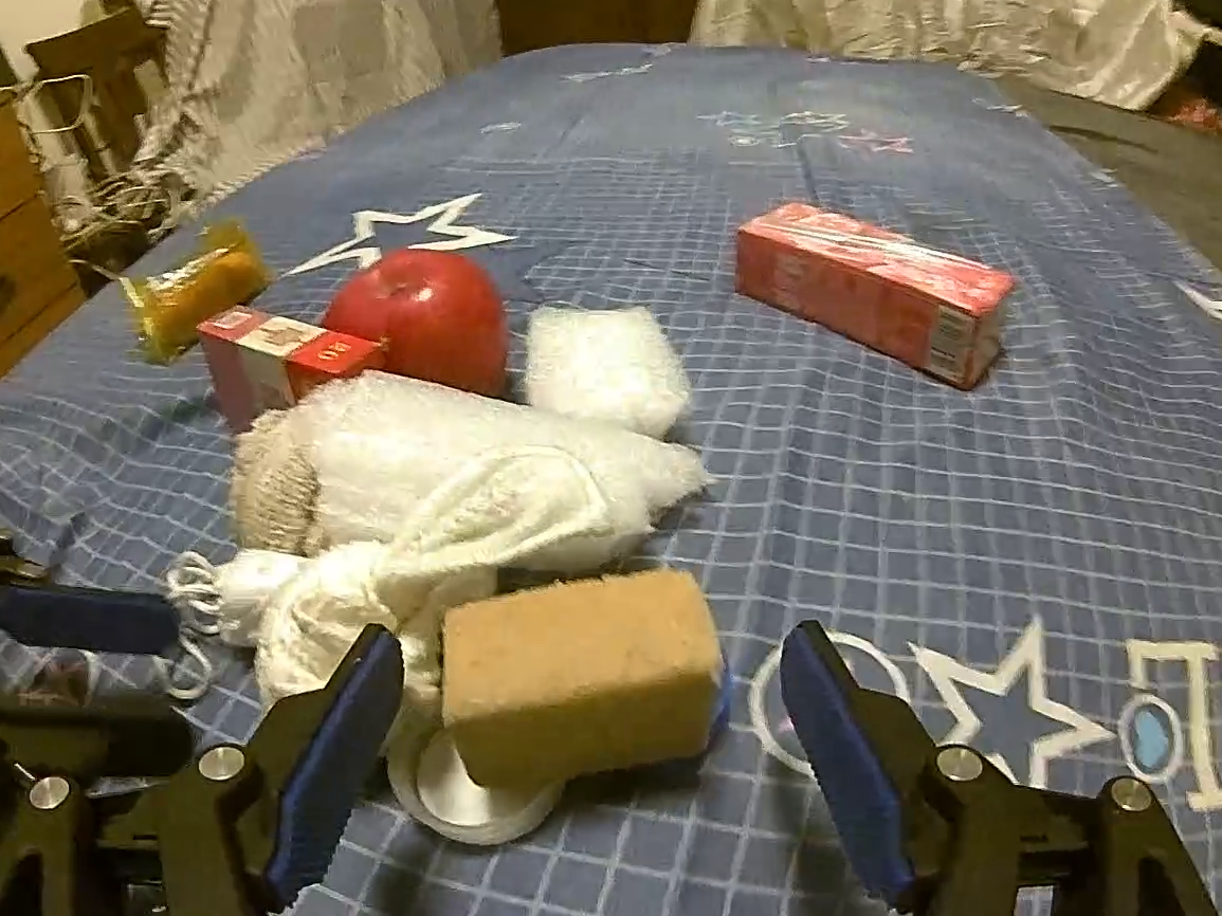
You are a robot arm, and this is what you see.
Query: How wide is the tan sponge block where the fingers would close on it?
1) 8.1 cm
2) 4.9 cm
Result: 2)
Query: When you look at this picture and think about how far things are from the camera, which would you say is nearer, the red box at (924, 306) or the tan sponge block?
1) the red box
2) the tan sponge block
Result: 2)
